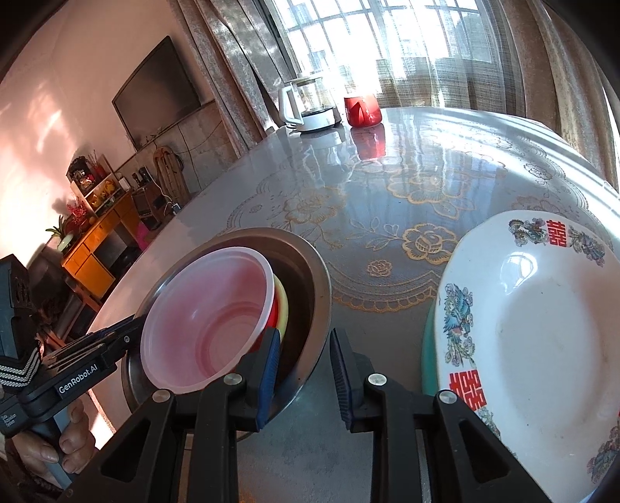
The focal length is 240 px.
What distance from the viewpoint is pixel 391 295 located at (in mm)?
177

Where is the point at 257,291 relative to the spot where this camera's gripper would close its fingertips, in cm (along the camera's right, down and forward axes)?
(-3.6, -2.0, 4.4)

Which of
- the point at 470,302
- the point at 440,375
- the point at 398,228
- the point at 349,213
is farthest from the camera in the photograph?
the point at 349,213

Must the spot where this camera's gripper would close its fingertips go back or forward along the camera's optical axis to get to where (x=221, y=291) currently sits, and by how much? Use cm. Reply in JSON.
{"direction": "forward", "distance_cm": 5.9}

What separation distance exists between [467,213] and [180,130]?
180.8 cm

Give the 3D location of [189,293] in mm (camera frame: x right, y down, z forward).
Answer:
(-97, 19, 183)

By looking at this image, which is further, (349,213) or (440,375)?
(349,213)

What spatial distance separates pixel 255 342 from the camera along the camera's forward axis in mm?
113

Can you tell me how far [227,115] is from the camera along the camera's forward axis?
104.2 centimetres

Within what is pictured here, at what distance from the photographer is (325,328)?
0.116 m

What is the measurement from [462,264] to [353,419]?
4.12 inches

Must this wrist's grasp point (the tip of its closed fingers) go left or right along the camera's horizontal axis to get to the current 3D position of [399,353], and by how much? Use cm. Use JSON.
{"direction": "right", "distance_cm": 6.2}

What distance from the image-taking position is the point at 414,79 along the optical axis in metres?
0.675

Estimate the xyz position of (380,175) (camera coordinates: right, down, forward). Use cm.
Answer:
(10.9, -13.6, 31.2)

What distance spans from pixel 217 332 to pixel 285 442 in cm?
10.4

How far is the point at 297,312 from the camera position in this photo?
5.76 inches

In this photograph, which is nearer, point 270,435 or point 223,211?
point 270,435

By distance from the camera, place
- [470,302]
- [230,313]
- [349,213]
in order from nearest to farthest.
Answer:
[470,302] → [230,313] → [349,213]

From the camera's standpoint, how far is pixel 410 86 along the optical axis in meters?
0.709

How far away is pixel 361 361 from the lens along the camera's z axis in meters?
0.089

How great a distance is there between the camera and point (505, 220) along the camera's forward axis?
0.400 feet

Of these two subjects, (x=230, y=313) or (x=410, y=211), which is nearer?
(x=230, y=313)

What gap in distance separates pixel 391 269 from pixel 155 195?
7.438 ft

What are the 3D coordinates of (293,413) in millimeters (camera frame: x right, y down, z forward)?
(-7, 95, 137)

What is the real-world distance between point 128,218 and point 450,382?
2927 mm

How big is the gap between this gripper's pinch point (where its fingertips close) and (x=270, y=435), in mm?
78

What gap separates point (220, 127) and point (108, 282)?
205.8 cm
